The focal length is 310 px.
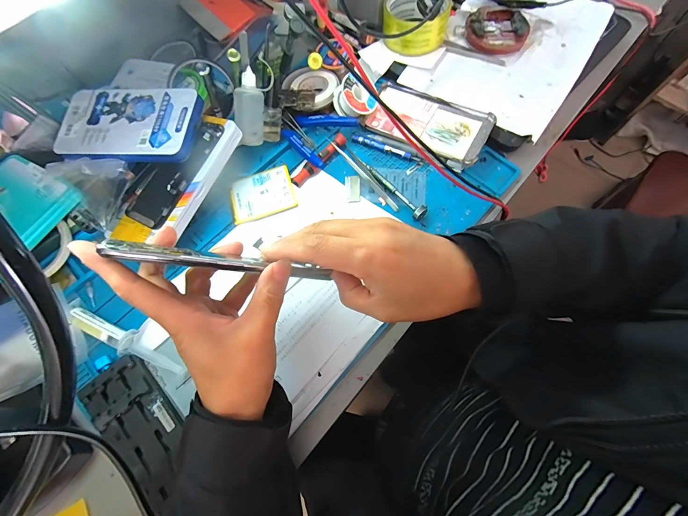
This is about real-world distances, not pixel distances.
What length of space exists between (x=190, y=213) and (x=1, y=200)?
22.0 cm

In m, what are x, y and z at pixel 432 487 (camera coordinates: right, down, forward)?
(0.087, 0.226, 0.305)

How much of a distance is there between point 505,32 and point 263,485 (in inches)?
23.52

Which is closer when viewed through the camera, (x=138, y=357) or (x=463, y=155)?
(x=138, y=357)

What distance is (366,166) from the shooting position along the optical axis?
1.338 ft

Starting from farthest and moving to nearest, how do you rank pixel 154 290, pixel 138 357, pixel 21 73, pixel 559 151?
pixel 559 151 > pixel 21 73 > pixel 138 357 > pixel 154 290

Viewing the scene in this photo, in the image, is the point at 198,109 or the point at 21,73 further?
the point at 21,73

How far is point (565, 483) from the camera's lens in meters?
0.207

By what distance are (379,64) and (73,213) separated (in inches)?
17.52

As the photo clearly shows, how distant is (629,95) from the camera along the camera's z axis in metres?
1.210

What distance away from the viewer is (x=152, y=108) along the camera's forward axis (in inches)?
14.32

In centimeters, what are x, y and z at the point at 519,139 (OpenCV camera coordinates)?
(22.5, -15.2, 39.8)

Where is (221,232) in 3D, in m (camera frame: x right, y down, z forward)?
(-0.154, -0.031, 0.388)

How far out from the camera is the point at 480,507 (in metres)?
0.245

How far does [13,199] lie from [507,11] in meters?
0.687

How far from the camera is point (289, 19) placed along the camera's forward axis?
481 millimetres

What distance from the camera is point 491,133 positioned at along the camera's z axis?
0.402 m

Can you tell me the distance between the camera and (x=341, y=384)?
12.78 inches

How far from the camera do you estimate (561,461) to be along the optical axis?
0.219 m

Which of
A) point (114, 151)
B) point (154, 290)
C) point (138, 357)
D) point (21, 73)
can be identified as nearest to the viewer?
point (154, 290)

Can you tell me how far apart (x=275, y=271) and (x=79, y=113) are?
368mm

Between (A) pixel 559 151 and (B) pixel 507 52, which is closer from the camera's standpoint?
(B) pixel 507 52

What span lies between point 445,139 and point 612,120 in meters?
1.389
